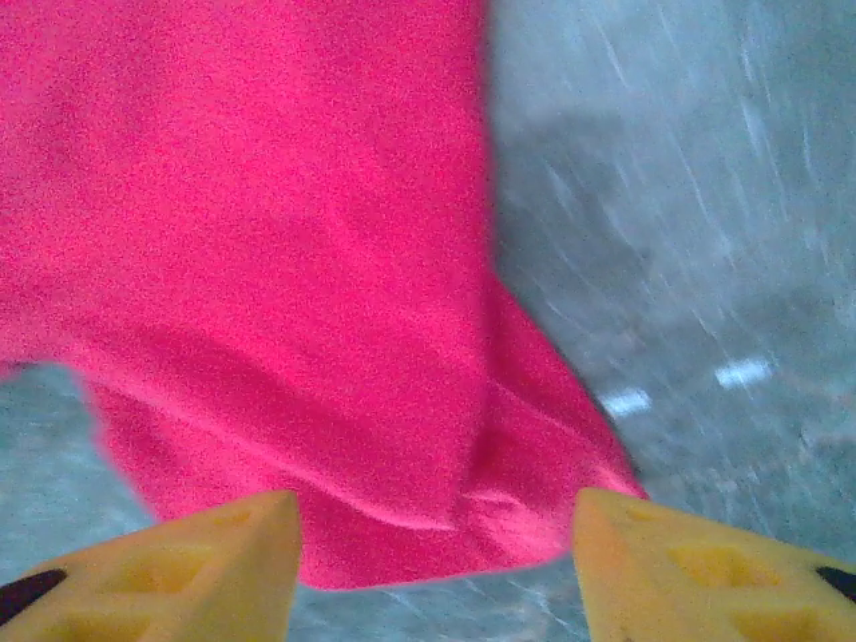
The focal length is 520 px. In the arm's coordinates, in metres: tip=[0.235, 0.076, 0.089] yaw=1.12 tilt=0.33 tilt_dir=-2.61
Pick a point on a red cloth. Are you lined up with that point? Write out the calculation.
Red cloth: at (245, 237)
Spot straight below the gripper: (493, 383)
Gap right in the picture ≈ -0.081 m
Gap up in the picture ≈ 0.039 m
Picture right, in the arm's axes = (cos(yaw), sin(yaw)) = (cos(1.12), sin(1.12)) = (0.436, 0.900)
Picture up, in the arm's axes = (-sin(yaw), cos(yaw)) = (-0.900, 0.436)
Move = gap right × picture right + gap up × picture up = -0.081 × (0.436, 0.900) + 0.039 × (-0.900, 0.436) = (-0.070, -0.056) m
New position = tip + move = (0.235, 0.076) + (-0.070, -0.056) = (0.165, 0.020) m
Distance to move = √((-0.070)² + (-0.056)²) = 0.090 m
Lined up (within 0.02 m)? 0.090 ≥ 0.02, so no
